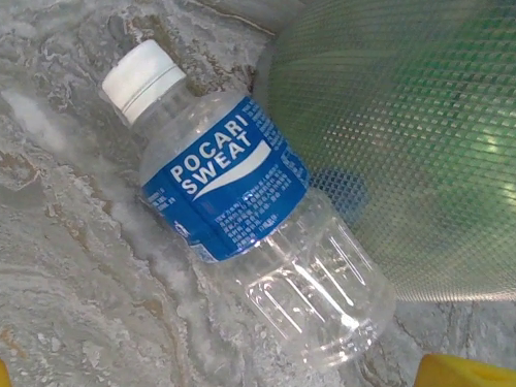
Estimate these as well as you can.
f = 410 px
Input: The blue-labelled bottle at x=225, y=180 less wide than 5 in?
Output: Yes
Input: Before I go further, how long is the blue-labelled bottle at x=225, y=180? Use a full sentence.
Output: At its longest, the blue-labelled bottle at x=225, y=180 measures roughly 16.1 cm.
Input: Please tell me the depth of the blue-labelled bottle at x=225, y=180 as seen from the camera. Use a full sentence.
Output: The distance between the lens and the blue-labelled bottle at x=225, y=180 is 15.2 cm.
